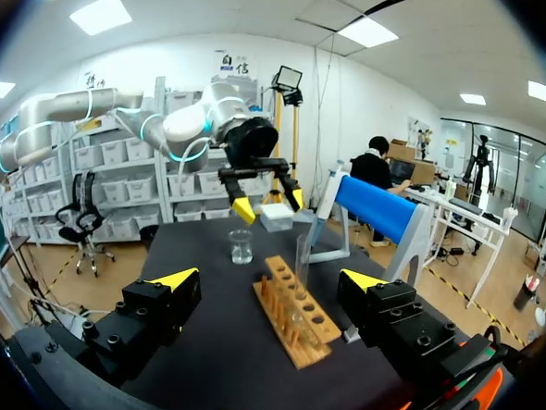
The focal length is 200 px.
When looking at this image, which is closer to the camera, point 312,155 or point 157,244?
point 157,244

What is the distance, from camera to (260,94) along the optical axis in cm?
220.9

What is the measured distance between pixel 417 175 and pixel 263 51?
10.007 feet

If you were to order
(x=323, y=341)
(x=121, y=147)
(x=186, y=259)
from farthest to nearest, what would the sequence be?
(x=121, y=147) > (x=186, y=259) > (x=323, y=341)

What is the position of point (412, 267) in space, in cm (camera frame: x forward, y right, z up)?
(26.3, 24.2, -10.8)

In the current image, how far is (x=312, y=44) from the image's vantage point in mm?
2145

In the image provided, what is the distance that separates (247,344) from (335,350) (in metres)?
0.164

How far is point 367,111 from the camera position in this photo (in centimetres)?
283.2

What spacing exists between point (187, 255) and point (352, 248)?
54.1cm

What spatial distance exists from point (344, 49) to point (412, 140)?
2555 millimetres

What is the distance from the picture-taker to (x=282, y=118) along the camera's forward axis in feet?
7.886

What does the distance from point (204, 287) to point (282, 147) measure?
2322 mm

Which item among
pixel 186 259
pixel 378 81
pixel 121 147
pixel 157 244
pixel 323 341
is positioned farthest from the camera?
pixel 378 81

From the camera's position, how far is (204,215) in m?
2.077

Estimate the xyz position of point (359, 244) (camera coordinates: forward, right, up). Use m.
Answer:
(2.045, 0.988, -0.455)

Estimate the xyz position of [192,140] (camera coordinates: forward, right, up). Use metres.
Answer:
(0.392, -0.178, 0.144)

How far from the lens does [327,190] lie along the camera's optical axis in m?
0.434

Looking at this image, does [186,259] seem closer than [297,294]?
No

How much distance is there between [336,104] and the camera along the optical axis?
8.559ft

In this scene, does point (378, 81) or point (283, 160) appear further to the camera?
point (378, 81)

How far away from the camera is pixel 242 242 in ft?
1.677

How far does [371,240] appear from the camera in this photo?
6.971 ft

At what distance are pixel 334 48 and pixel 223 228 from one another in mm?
3078
